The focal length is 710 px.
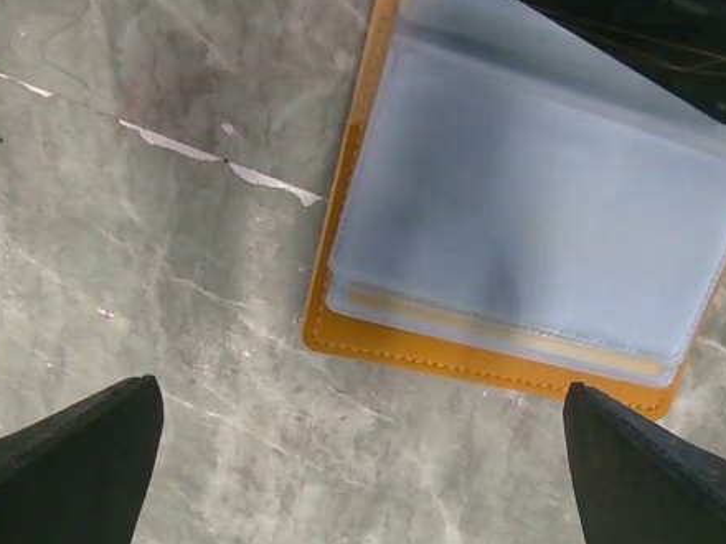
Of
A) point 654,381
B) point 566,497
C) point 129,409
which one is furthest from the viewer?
point 566,497

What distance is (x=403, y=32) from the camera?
159 mm

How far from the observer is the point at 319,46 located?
170mm

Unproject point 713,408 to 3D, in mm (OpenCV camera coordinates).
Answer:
(101, 39, 199)

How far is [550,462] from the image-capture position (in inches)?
8.04

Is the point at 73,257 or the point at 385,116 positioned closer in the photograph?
the point at 385,116

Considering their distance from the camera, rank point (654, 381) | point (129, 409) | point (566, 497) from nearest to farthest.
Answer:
point (129, 409) < point (654, 381) < point (566, 497)

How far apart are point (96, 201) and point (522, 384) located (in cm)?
12.1

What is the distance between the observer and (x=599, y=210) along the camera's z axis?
16.9 centimetres

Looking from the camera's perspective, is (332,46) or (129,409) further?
(332,46)

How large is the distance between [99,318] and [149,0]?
0.080 meters

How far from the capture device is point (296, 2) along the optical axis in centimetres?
16.7

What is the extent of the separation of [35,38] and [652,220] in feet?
0.494

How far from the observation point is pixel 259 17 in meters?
0.167

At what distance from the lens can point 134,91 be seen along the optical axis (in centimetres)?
17.2

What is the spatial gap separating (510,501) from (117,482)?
0.124 meters

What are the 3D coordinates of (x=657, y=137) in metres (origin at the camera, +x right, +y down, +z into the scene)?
(0.068, -0.031, 0.164)

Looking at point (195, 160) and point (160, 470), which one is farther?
point (160, 470)

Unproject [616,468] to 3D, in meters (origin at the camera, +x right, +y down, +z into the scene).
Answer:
(0.042, 0.032, 0.114)

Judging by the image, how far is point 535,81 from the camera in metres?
0.160

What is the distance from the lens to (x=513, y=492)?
20.7 cm

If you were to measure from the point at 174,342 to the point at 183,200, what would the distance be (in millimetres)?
39

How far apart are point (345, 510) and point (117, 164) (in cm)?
11.6
